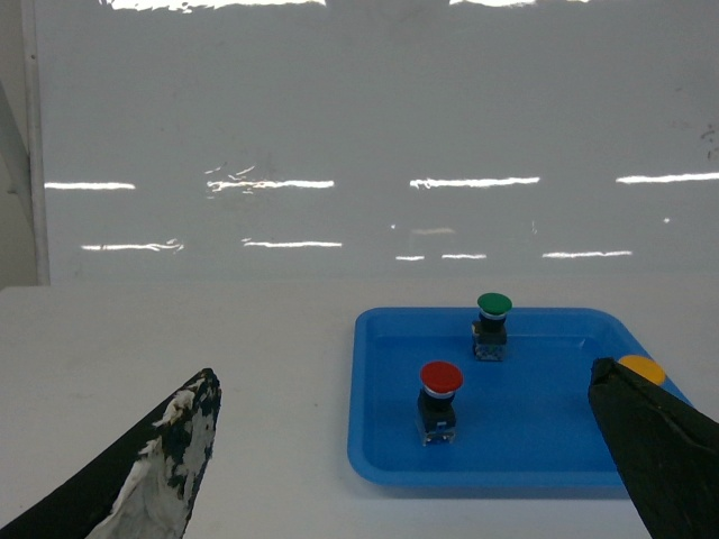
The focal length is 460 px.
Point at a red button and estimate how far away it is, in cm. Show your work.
Location: (440, 376)
Edges: (420, 377), (462, 377)
Size in pixels = 462 - 420 = 42 px
Physical size ≈ 3.6 cm
Distance from the camera = focal length * physical size / size in pixels = 460 * 3.6 / 42 = 39.4 cm
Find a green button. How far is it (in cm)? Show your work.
Location: (495, 303)
Edges: (478, 304), (511, 304)
Size in pixels = 511 - 478 = 33 px
Physical size ≈ 3.7 cm
Distance from the camera = focal length * physical size / size in pixels = 460 * 3.7 / 33 = 51.6 cm
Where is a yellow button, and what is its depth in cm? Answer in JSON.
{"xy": [647, 364], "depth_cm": 41.1}
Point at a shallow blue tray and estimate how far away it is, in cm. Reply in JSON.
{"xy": [498, 454], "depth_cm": 41.4}
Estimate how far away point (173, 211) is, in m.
0.70
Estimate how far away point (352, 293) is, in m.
0.68
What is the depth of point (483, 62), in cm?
68.1
